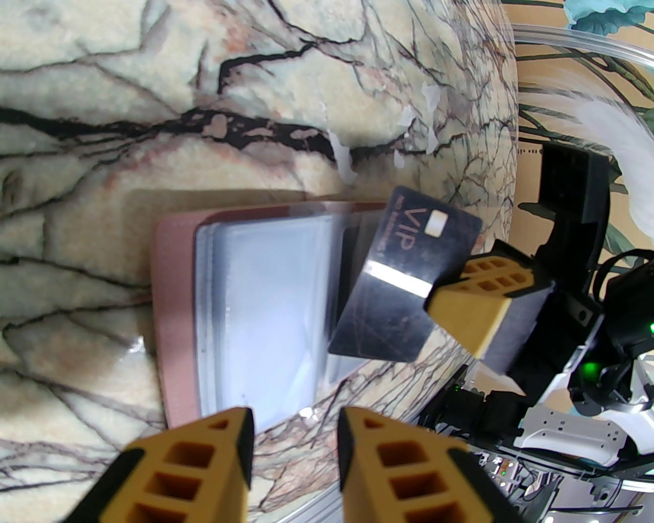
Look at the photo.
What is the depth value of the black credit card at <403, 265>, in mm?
~145 mm
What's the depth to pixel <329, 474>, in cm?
~23.7 cm
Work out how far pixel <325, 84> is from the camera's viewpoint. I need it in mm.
~141 mm
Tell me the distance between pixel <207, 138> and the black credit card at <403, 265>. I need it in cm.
~9.6 cm
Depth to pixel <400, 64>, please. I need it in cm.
~18.2 cm
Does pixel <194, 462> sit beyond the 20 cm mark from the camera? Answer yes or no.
no
